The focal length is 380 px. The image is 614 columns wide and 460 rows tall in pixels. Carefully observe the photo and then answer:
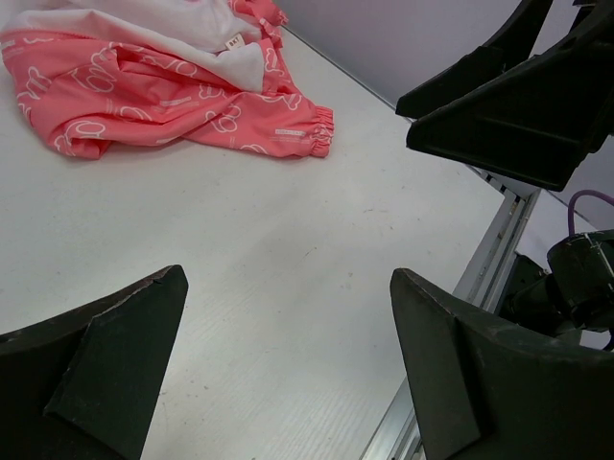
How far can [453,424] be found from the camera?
8.9 cm

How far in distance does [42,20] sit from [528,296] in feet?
1.943

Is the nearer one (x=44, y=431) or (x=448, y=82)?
(x=44, y=431)

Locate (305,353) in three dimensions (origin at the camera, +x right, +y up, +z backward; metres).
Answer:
(0.005, -0.111, -0.350)

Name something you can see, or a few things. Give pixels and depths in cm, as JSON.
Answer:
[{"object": "tag", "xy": [232, 40], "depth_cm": 46.6}]

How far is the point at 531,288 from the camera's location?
1.420 ft

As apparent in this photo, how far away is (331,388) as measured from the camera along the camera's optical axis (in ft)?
1.111

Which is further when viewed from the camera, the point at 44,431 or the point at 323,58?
the point at 323,58

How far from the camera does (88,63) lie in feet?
1.198

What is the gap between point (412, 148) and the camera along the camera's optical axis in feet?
0.680

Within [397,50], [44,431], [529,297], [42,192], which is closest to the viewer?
[44,431]

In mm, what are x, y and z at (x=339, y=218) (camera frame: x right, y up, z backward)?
(48, 19, -458)

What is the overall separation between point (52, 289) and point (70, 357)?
0.279 m

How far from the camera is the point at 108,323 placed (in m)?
0.094

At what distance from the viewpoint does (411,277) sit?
12.8 centimetres

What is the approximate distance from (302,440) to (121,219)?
26.0 cm

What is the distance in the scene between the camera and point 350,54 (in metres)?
0.698

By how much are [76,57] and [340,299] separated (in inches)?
14.01
